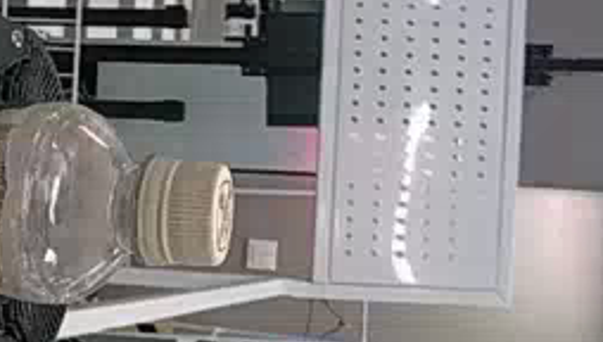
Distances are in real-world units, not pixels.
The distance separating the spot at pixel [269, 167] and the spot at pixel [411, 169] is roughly 1.69 meters.
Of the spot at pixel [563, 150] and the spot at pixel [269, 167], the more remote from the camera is the spot at pixel [563, 150].
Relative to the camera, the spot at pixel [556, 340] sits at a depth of 2.13 meters.
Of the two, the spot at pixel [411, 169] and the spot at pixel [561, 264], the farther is the spot at pixel [561, 264].
